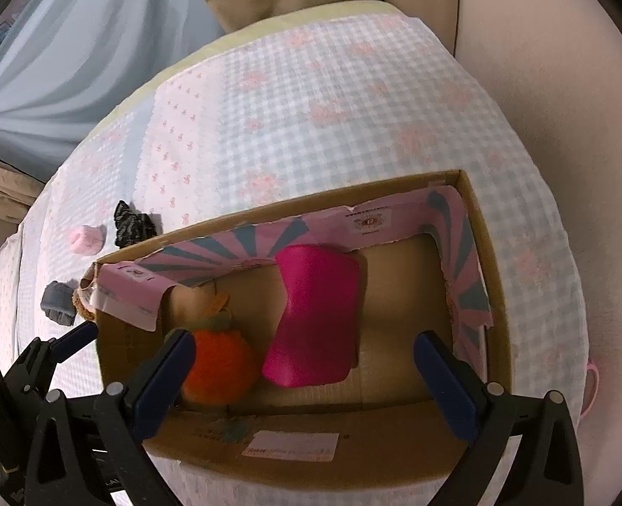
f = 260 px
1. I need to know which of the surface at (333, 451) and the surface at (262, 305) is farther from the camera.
The surface at (262, 305), I'd say.
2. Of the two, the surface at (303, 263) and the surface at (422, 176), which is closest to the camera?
Going with the surface at (422, 176).
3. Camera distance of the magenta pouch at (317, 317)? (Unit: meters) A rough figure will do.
It's about 0.17m away.
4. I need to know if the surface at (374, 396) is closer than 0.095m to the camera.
no
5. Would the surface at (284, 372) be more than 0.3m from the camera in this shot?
no
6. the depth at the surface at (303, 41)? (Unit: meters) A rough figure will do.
The surface at (303, 41) sits about 0.32m away.
